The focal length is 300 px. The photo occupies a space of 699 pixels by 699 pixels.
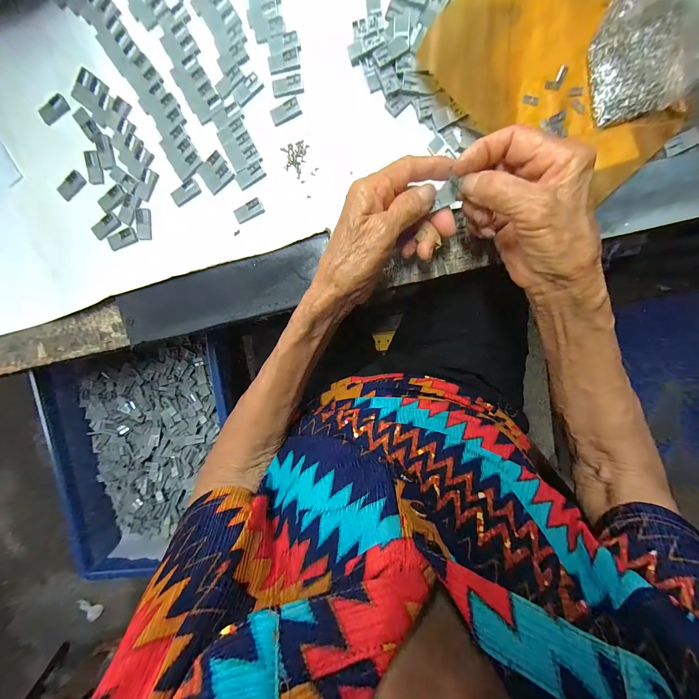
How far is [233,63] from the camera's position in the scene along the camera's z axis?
261mm

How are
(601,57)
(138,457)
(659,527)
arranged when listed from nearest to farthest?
1. (659,527)
2. (601,57)
3. (138,457)

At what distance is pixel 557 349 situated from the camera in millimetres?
234

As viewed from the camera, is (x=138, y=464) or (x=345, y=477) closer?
(x=345, y=477)

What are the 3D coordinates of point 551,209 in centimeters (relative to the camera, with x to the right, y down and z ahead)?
(11.5, -7.9, 16.7)

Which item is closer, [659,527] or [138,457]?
[659,527]

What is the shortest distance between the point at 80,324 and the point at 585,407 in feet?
1.581

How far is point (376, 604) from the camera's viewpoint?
0.134m

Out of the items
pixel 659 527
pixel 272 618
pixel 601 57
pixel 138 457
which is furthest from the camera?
pixel 138 457

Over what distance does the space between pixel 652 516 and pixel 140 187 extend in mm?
497

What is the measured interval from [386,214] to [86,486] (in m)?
0.656

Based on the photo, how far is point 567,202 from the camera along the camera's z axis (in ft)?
0.567

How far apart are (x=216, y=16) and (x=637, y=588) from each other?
515mm

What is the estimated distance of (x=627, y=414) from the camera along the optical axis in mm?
229

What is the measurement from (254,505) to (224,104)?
0.343 m

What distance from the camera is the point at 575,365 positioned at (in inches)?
9.16

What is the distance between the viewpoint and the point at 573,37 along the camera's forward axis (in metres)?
0.244

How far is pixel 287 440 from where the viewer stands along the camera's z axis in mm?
278

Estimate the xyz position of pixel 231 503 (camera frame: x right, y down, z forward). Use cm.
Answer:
(-9.0, 11.8, 22.7)

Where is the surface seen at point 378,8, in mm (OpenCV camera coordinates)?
(24, -286, 249)

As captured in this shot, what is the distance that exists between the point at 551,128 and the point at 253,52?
267mm

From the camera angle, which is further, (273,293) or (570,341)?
(273,293)

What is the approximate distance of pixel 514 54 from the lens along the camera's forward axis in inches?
9.59
